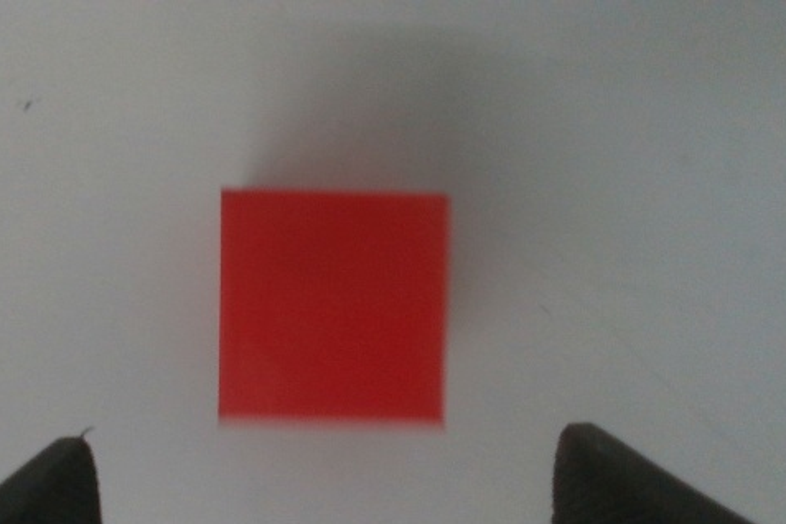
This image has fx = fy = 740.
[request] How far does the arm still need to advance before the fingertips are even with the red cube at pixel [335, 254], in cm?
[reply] approx. 5.1 cm
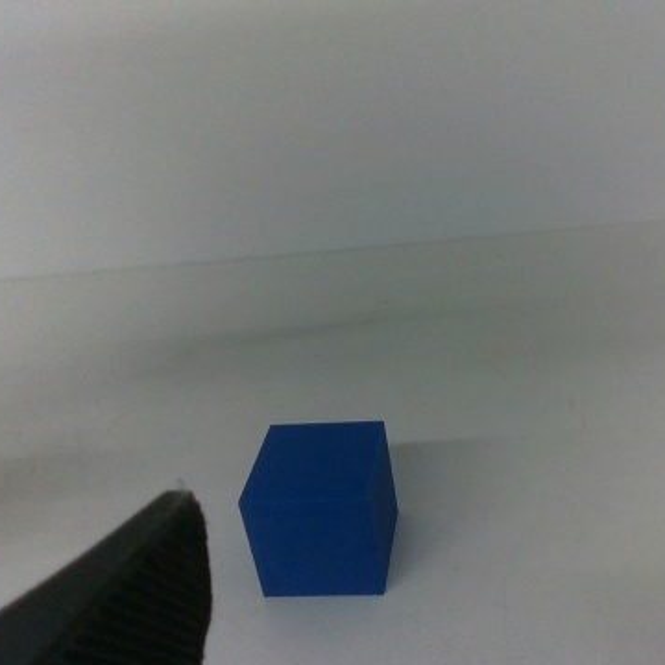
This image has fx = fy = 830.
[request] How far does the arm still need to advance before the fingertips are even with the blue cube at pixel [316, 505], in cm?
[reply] approx. 16.5 cm
